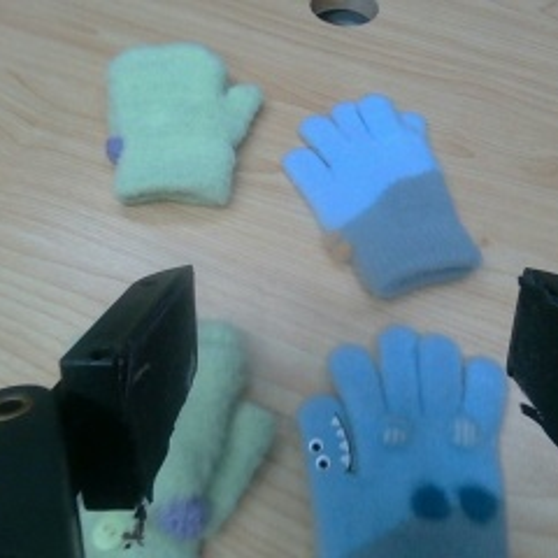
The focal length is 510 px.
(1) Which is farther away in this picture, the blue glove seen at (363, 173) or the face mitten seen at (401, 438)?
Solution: the blue glove
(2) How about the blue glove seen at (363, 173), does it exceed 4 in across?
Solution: nope
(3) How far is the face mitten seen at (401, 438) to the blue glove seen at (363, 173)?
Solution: 5.4 in
